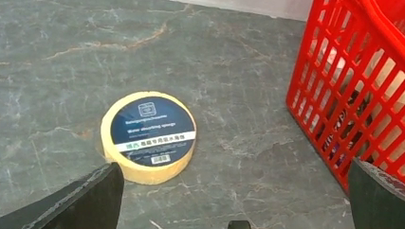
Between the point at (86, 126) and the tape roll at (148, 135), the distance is 90 mm.
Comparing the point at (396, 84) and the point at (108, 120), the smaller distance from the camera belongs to the point at (396, 84).
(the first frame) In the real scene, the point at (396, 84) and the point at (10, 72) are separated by 458 mm, point to point.
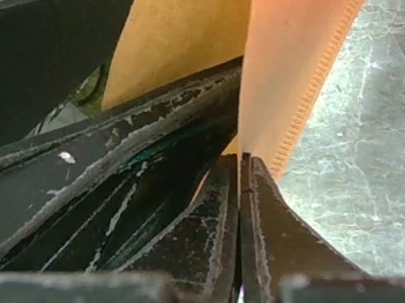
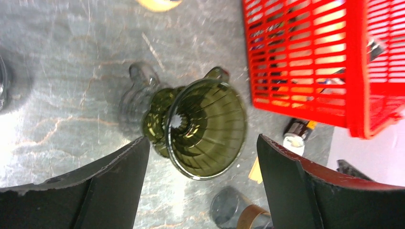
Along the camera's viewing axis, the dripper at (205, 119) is 270 mm out.
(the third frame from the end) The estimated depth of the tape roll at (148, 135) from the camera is 468 mm.
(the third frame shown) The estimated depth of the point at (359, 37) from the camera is 258 mm.
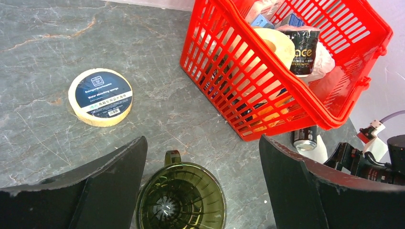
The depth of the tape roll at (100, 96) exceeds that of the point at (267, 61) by 72 mm.
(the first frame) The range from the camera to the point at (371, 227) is 121 mm.
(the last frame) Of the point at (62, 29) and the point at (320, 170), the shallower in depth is the point at (320, 170).
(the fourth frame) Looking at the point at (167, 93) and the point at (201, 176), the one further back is the point at (167, 93).
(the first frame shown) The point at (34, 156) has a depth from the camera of 479 mm.
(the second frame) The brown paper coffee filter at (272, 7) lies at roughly 120 mm from the camera.
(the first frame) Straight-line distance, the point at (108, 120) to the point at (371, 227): 387 mm.
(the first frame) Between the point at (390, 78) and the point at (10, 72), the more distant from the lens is the point at (10, 72).
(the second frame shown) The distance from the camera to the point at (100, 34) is 144 mm.
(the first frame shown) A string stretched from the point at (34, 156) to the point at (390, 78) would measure 387 mm.
